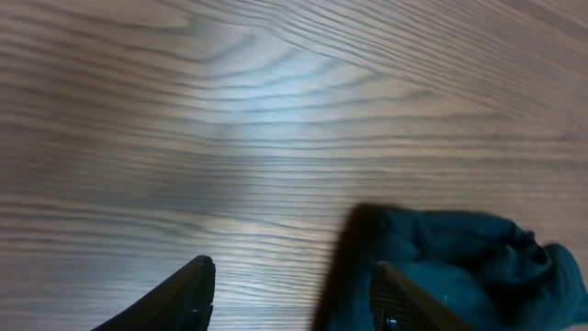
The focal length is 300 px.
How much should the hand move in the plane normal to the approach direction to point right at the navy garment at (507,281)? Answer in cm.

Right by 16.8 cm, down by 11.2 cm.

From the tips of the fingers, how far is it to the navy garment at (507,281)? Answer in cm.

22.4 cm.

